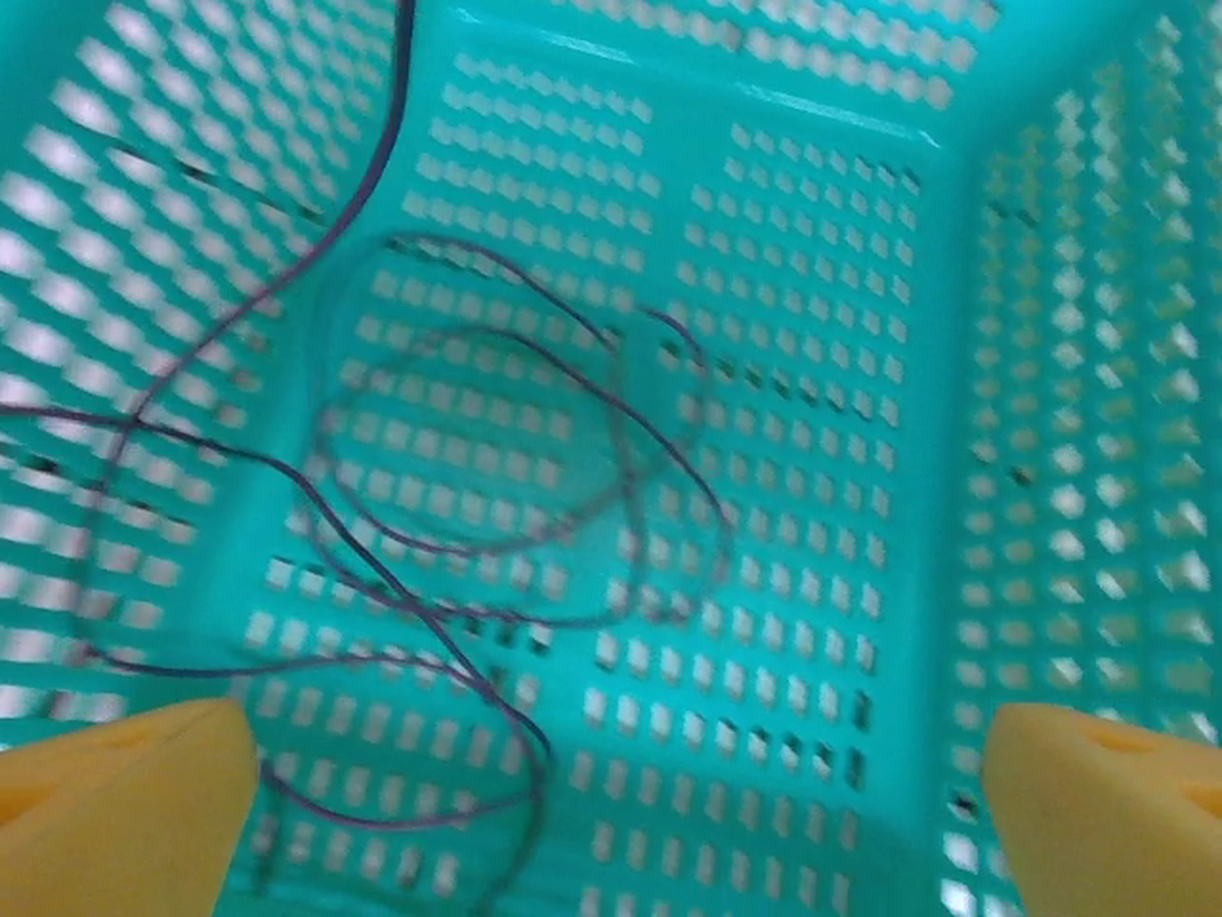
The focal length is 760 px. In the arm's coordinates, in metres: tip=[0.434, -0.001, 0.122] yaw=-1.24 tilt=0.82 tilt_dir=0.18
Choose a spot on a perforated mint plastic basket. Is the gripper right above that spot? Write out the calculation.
Perforated mint plastic basket: pixel (927, 220)
Spot straight below the gripper: (551, 737)
Error right in the picture ≈ 0.125 m
Error up in the picture ≈ 0.168 m
Picture right, in the arm's axes = (cos(yaw), sin(yaw)) = (cos(-1.24), sin(-1.24)) = (0.325, -0.946)
Picture up, in the arm's axes = (-sin(yaw), cos(yaw)) = (0.946, 0.325)
Move = error right × picture right + error up × picture up = 0.125 × (0.325, -0.946) + 0.168 × (0.946, 0.325) = (0.200, -0.064) m
New position = tip + move = (0.434, -0.001) + (0.200, -0.064) = (0.634, -0.065) m
Length of the move = √(0.200² + (-0.064)²) = 0.210 m
Lined up (within 0.02 m)? 0.210 ≥ 0.02, so no
